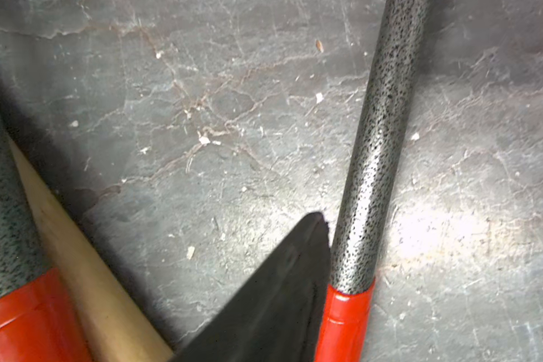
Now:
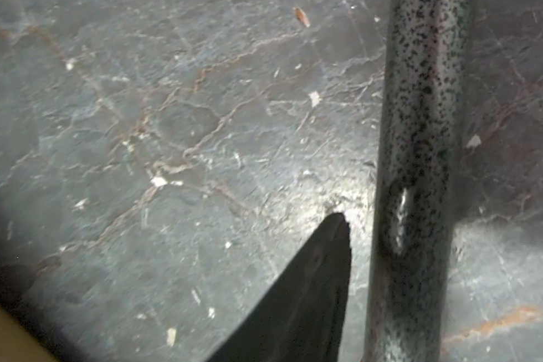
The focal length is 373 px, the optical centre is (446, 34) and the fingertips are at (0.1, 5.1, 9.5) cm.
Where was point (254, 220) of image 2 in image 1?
[265, 174]
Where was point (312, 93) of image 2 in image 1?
[318, 94]
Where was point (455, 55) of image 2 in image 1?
[407, 79]
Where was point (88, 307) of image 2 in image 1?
[133, 225]
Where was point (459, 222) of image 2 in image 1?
[399, 188]
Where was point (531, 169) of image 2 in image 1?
[447, 158]
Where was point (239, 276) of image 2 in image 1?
[248, 212]
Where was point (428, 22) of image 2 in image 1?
[394, 60]
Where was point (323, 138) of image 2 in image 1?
[320, 124]
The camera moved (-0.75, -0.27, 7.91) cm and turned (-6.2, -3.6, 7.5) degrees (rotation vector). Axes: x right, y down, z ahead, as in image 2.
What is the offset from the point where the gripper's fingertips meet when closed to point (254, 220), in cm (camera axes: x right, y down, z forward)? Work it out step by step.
Same point in image 1: (265, 174)
Lens distortion: small
With the camera's turn undone = (265, 174) rotated by (6.2, 3.6, -7.5) degrees = (315, 146)
Disparity in y = 146 − 220 = -74 px
Pixels from centre = 146 − 34 = 112 px
Depth = (focal length × move down − pixels from centre × move ahead) / disparity = (373 × (-0.27) − 112 × 7.91) / (-74) = (-100.71 − 885.92) / (-74) = -986.63 / (-74) = 13.3 cm
Right of the camera ≈ -6.8 cm
Down from the camera ≈ 6.2 cm
From the fingertips = (right, down, depth) − fingertips = (-6.8, 6.2, 13.3) − (0.1, 5.1, 9.5) = (-6.9, 1.1, 3.8) cm
Would the fingertips close on that exact spot? no
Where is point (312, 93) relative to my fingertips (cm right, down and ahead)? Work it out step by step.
Same point in image 1: (318, 94)
Lens distortion: small
With the camera's turn undone = (318, 94) rotated by (6.2, 3.6, -7.5) degrees = (351, 67)
Disparity in x = 351 − 312 = 39 px
Pixels from centre = 351 − 446 = -95 px
Depth = (focal length × move right − pixels from centre × move ahead) / disparity = (373 × (-0.75) − (-95) × 7.91) / 39 = (-279.75 − (-751.45)) / 39 = 471.7 / 39 = 12.1 cm
Right of the camera = (x − centre x) × depth / focal length = (312 − 446) × 12.1 / 373 = -4.3 cm
Down from the camera = (y − centre y) × depth / focal length = (93 − 34) × 12.1 / 373 = 1.9 cm
From the fingertips = (right, down, depth) − fingertips = (-4.3, 1.9, 12.1) − (0.1, 5.1, 9.5) = (-4.4, -3.2, 2.6) cm
Would the fingertips close on that exact spot? no
